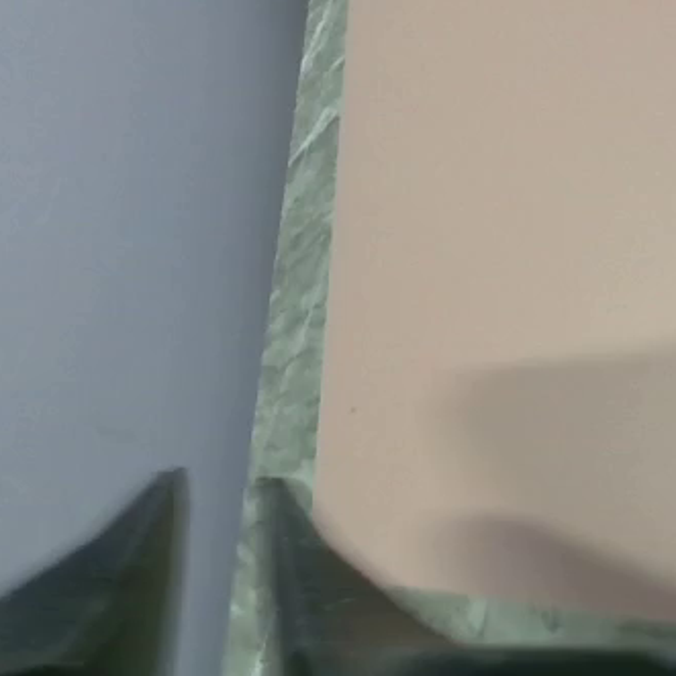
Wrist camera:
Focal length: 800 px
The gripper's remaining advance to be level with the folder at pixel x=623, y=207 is 65 mm.
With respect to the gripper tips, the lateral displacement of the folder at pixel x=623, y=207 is 88 mm right.
